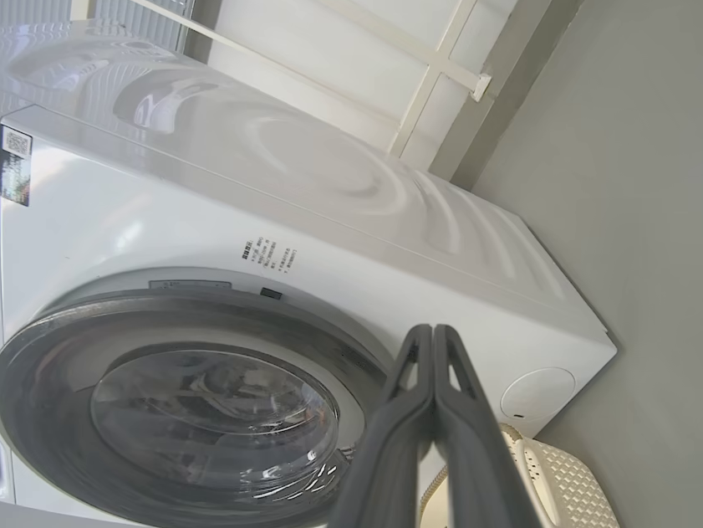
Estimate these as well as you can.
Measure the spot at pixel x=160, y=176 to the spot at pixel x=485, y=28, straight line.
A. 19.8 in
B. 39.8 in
B
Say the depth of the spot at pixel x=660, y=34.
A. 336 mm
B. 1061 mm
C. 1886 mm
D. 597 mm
D
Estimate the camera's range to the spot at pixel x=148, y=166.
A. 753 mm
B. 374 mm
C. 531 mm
B
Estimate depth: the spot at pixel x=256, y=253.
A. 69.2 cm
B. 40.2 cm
B
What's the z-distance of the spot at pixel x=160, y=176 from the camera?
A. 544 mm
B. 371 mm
B
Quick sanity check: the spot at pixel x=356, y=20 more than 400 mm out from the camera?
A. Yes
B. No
A
